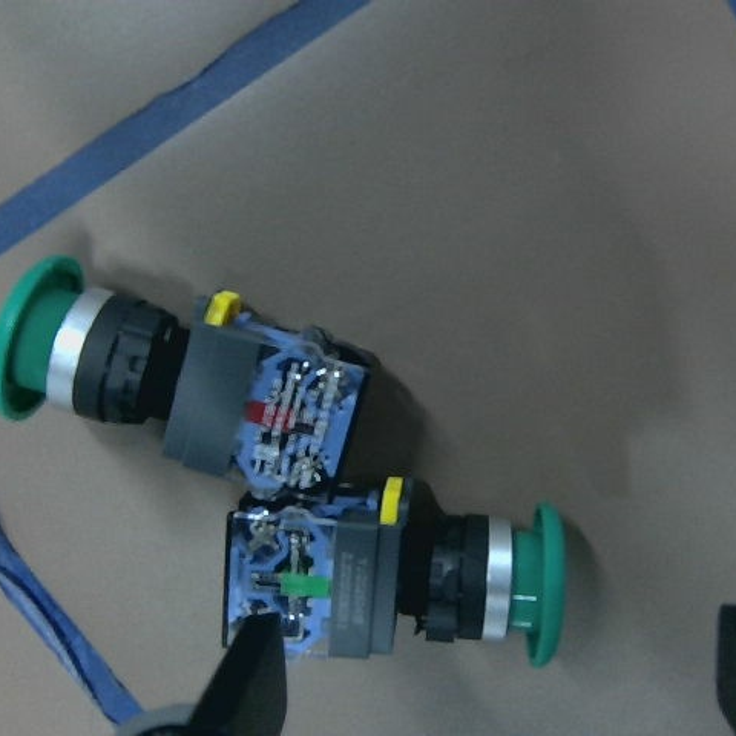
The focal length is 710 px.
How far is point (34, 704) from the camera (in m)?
0.192
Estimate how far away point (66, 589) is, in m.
0.189
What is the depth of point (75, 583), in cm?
18.8
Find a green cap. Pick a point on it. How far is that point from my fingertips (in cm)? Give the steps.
Where the fingertips would meet: pixel (494, 625), depth ≈ 16.0 cm
Green cap: pixel (31, 315), depth ≈ 15.0 cm
Ahead = object depth - fingertip depth = 15.0 - 16.0 = -1.0 cm
Right of the fingertips ≈ -9.8 cm
Down from the fingertips ≈ -6.9 cm
Straight-line distance = √(ahead² + right² + down²) = √((-1.0)² + (-9.8)² + (-6.9)²) = 12.0 cm
